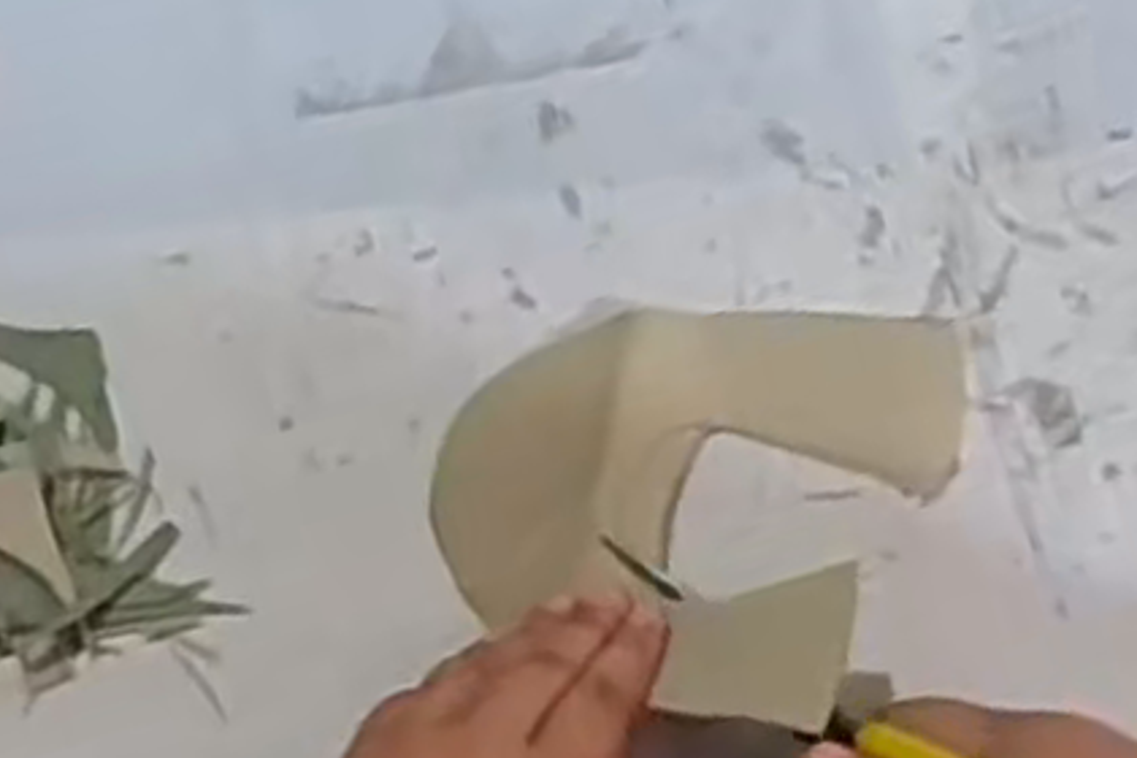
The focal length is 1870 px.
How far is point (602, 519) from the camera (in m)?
0.542
